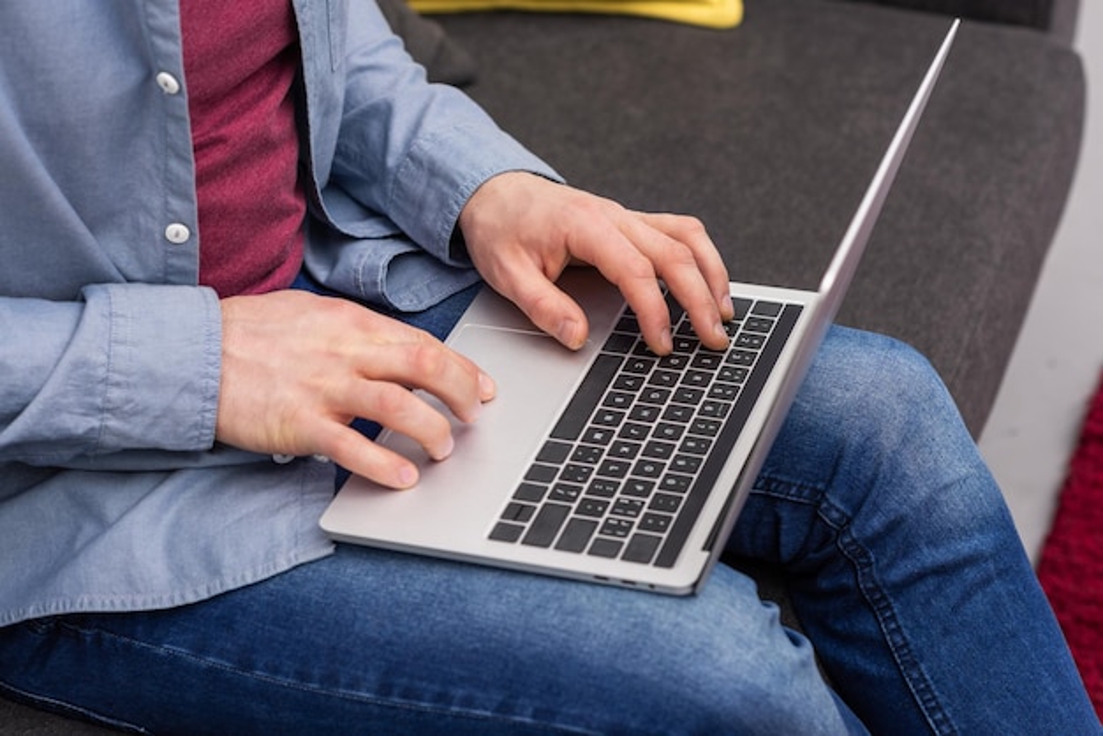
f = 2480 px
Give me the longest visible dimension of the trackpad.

0.4 feet.

